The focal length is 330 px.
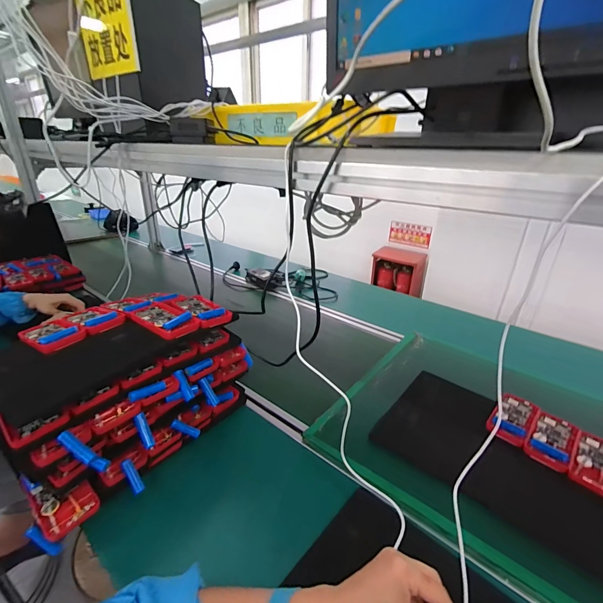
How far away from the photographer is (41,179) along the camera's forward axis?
4.162 feet

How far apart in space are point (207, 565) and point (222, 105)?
2.857ft

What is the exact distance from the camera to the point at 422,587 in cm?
30.0

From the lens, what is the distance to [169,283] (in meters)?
1.73

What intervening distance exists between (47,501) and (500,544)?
68.8cm

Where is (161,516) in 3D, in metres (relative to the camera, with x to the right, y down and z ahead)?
(-0.212, 0.325, 0.494)

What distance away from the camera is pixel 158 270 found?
5.640ft

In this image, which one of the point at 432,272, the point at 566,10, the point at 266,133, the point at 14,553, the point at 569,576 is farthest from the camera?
the point at 432,272

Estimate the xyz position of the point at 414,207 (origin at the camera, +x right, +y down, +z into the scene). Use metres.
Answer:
(0.788, -0.653, 2.279)

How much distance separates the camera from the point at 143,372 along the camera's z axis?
1.601 feet

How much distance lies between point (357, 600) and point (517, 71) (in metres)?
0.54

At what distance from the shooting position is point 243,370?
635 mm

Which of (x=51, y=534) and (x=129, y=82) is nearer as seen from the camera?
(x=51, y=534)

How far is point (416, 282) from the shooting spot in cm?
226.5

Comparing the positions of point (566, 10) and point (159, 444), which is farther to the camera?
point (159, 444)

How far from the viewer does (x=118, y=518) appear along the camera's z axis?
465 mm

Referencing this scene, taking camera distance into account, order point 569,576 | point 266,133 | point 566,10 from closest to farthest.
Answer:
point 566,10, point 569,576, point 266,133

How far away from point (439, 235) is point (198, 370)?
1784 millimetres

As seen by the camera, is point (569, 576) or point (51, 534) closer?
point (51, 534)

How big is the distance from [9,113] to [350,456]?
59.60 inches

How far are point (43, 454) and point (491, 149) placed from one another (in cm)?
61.1

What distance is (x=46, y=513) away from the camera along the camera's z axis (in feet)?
1.41

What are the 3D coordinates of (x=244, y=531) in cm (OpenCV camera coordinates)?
(-9.2, 36.7, 52.1)
